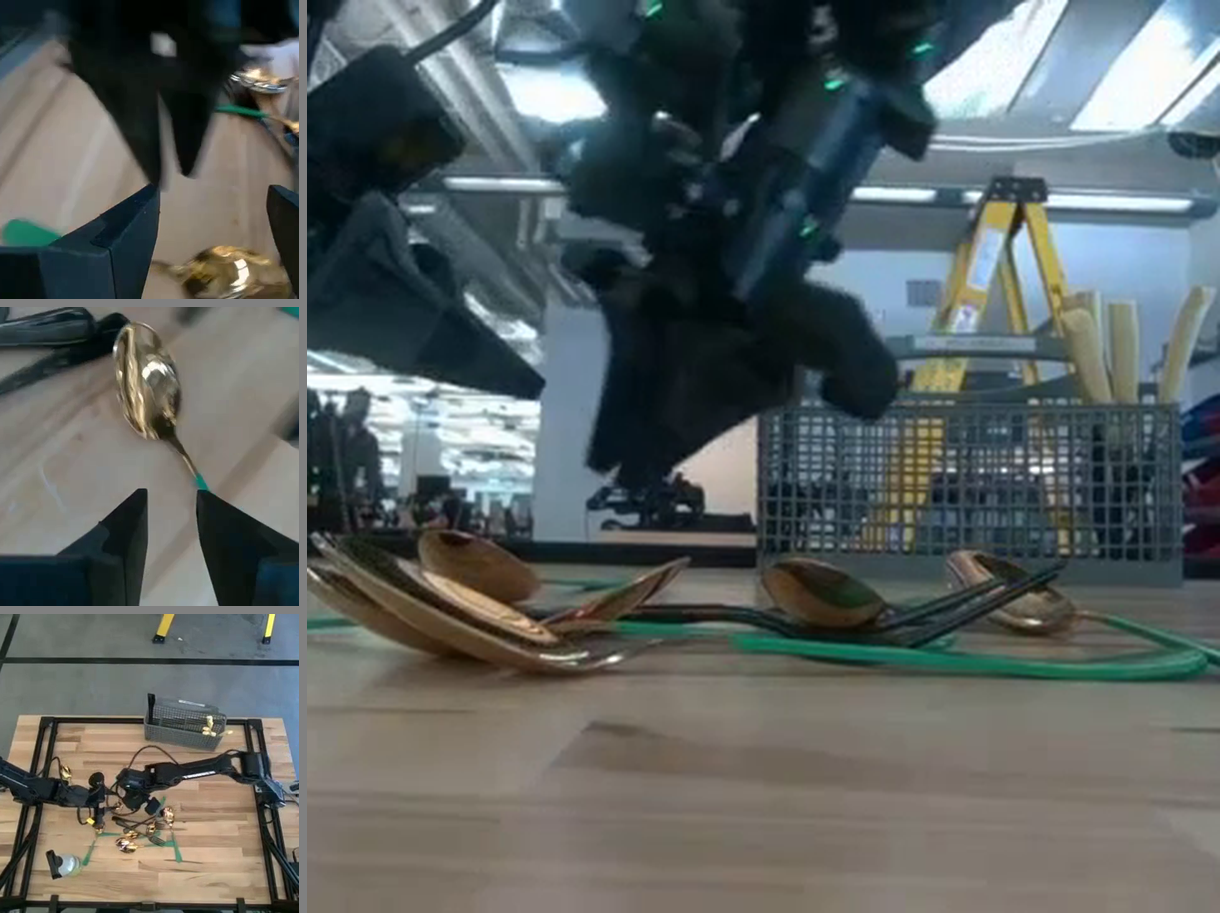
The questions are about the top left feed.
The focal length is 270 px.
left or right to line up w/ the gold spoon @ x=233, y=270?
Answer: right
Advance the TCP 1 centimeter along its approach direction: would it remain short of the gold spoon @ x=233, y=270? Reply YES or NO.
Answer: YES
